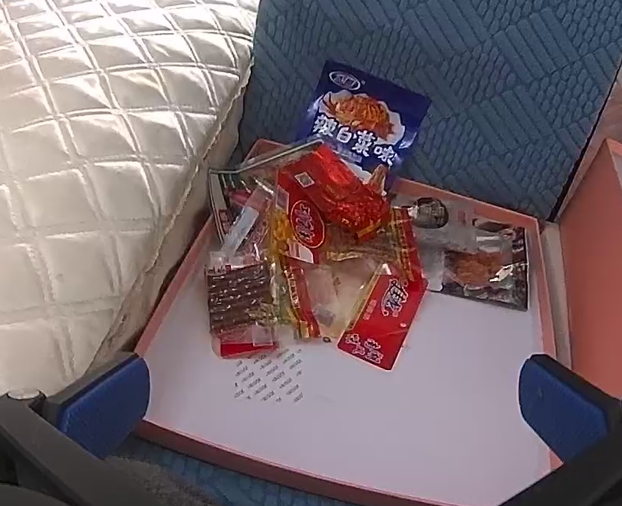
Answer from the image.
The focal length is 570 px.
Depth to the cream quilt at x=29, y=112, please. 0.368 meters
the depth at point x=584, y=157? 0.586 meters
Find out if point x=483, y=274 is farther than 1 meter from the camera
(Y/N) N
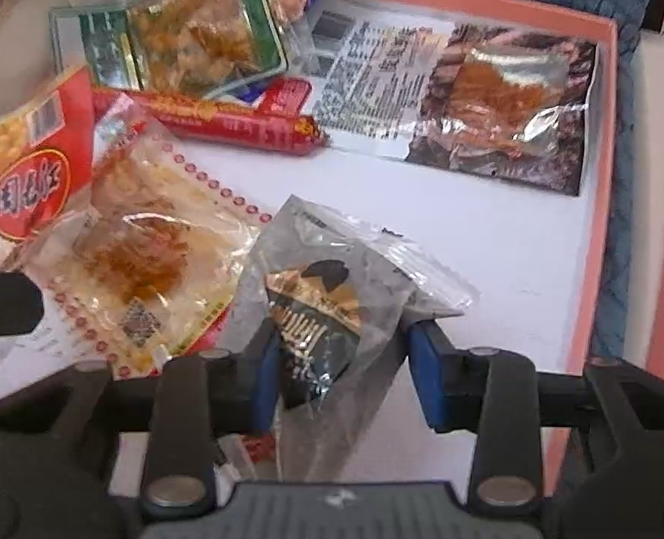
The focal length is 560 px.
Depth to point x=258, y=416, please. 0.091 meters
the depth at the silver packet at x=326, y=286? 0.133 meters
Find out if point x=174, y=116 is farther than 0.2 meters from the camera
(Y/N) Y
